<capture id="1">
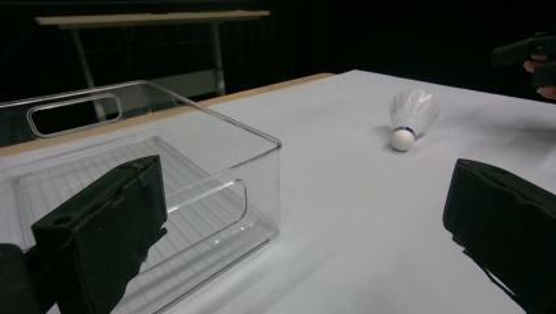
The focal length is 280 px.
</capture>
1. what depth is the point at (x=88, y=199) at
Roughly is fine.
Looks like 7 centimeters.
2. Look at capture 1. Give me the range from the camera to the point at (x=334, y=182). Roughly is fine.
Roughly 28 centimeters from the viewpoint.
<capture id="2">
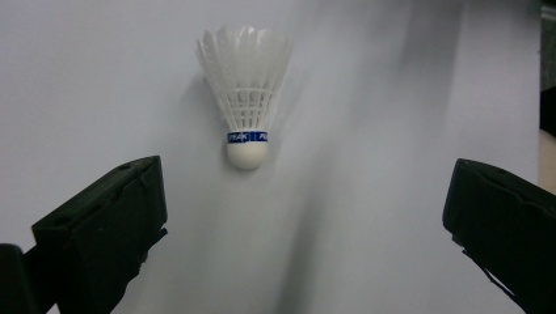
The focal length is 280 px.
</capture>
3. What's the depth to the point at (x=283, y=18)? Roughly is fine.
Roughly 23 centimeters.
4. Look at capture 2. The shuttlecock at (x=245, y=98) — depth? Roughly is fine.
That's 17 centimeters.
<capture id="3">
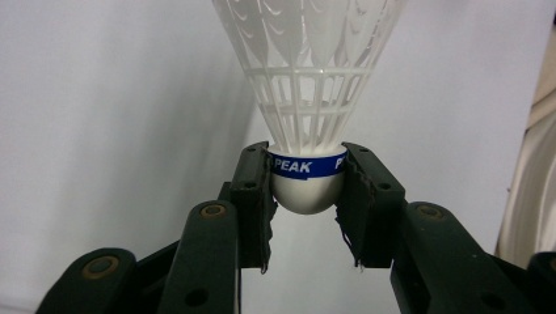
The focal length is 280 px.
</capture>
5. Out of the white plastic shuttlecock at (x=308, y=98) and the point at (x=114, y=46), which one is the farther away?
The more distant is the point at (x=114, y=46).
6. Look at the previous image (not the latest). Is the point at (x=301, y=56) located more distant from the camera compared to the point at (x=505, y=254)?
yes
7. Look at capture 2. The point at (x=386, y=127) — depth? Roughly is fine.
Roughly 20 centimeters.
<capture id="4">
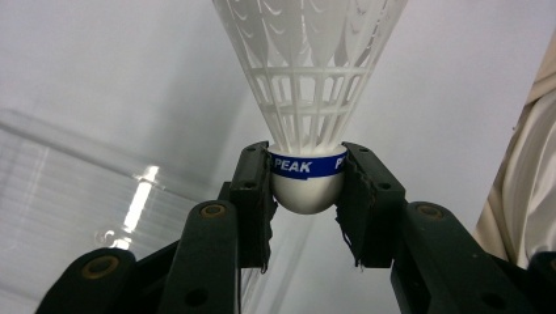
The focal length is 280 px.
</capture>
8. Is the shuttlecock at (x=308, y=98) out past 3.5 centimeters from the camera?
yes
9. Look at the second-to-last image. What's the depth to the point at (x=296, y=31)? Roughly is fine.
The point at (x=296, y=31) sits about 7 centimeters away.
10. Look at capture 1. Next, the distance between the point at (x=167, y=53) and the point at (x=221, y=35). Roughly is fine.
About 45 centimeters.
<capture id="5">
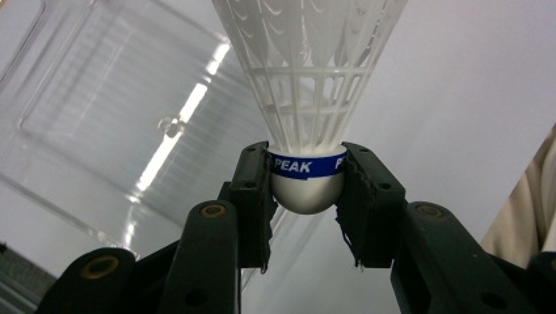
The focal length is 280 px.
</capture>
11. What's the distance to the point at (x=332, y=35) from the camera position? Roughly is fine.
Its depth is about 7 centimeters.
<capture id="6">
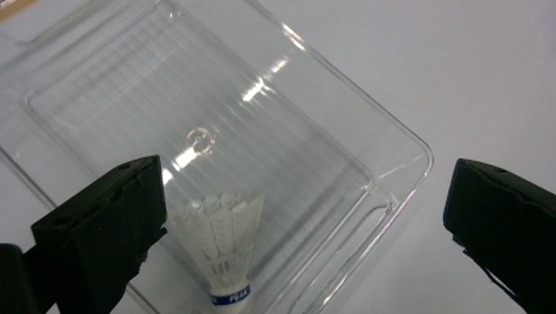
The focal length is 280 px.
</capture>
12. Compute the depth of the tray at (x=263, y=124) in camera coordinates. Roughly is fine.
The tray at (x=263, y=124) sits about 23 centimeters away.
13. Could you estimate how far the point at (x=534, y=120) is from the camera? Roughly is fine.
Estimated at 25 centimeters.
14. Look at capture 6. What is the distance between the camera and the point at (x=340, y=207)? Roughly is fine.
The depth is 22 centimeters.
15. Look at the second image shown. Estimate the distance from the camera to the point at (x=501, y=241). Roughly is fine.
Roughly 6 centimeters from the viewpoint.
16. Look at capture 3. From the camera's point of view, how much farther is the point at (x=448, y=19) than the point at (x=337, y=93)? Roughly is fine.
The gap is 11 centimeters.
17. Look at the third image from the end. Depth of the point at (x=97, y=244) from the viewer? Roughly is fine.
Depth: 24 centimeters.
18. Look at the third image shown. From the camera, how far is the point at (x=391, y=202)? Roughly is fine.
Looks like 7 centimeters.
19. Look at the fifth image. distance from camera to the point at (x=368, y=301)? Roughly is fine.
About 26 centimeters.
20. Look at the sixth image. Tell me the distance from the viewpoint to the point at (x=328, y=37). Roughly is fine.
Depth: 26 centimeters.
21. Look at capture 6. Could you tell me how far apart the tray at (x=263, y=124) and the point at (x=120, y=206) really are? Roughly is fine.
Approximately 17 centimeters.
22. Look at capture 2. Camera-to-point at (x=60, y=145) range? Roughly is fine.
About 20 centimeters.
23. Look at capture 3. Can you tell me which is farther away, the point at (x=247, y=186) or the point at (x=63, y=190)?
The point at (x=63, y=190), I'd say.
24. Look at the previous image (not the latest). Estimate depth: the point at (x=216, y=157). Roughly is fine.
Somewhere near 26 centimeters.
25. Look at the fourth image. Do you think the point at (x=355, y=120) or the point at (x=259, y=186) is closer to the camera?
The point at (x=259, y=186) is in front.
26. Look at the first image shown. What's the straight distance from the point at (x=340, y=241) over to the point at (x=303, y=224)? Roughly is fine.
It comes to 3 centimeters.
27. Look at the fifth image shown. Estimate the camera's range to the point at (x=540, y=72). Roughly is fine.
I'd say 26 centimeters.
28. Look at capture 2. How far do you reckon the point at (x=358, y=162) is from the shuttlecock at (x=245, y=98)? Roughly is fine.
It's about 9 centimeters.
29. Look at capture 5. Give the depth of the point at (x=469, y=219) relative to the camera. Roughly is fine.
Around 26 centimeters.
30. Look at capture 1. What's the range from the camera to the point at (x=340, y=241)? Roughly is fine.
21 centimeters, roughly.
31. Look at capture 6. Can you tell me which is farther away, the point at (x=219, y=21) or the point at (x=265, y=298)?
The point at (x=219, y=21) is more distant.
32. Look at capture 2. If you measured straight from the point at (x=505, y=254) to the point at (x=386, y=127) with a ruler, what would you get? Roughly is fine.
About 14 centimeters.
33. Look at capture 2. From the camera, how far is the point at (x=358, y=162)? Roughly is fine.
The depth is 19 centimeters.
